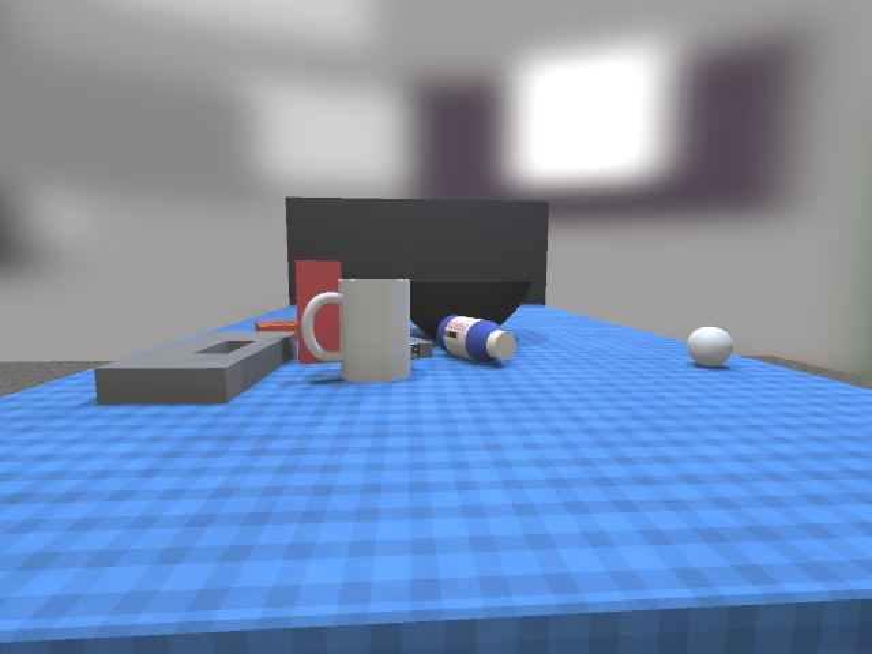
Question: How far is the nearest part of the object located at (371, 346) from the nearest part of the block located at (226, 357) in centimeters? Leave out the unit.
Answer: 4.5

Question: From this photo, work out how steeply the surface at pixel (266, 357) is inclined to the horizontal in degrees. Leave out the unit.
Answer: 89

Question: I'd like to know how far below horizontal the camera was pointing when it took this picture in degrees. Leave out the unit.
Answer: 7

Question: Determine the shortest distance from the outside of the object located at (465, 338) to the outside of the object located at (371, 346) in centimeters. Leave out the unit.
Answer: 7.2

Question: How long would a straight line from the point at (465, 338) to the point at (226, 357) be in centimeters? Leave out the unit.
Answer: 23.6

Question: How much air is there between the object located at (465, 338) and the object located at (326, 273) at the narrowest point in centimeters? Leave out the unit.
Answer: 11.3

